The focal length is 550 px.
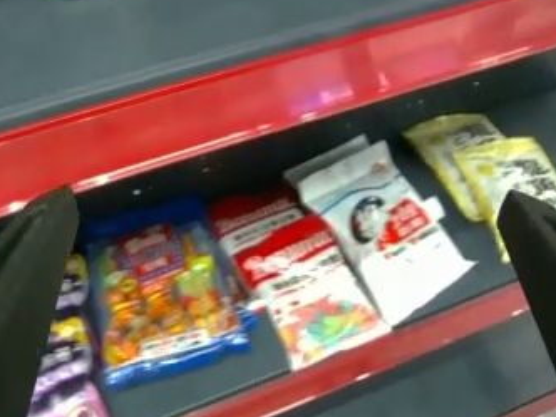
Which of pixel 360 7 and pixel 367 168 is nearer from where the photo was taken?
pixel 360 7

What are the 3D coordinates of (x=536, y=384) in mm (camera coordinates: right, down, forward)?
(475, 326, 1025)

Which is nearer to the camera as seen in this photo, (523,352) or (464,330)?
(464,330)

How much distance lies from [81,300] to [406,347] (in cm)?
40.0

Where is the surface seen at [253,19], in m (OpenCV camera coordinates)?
(-0.015, -0.108, 0.319)

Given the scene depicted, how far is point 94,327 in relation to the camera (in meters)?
0.641

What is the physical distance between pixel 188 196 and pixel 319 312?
246 millimetres

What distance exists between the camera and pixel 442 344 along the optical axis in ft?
2.260

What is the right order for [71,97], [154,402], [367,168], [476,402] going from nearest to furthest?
[71,97]
[154,402]
[367,168]
[476,402]

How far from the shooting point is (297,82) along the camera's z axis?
0.998 ft

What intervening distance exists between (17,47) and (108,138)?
3.88 inches

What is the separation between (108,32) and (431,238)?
0.494 m

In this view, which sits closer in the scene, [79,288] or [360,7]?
[360,7]

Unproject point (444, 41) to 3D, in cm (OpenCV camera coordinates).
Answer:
(9.5, -9.6, 32.5)

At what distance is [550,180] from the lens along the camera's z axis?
2.526 ft

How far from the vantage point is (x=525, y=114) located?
35.05 inches

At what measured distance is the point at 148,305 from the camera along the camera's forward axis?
0.639m

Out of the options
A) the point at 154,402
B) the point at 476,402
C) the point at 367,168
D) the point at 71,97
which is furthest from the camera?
the point at 476,402

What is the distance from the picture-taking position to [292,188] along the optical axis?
778 mm

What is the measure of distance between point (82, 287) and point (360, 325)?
1.128ft

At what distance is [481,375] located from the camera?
103.1cm

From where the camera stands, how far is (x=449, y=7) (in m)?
0.322

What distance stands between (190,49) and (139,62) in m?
0.028
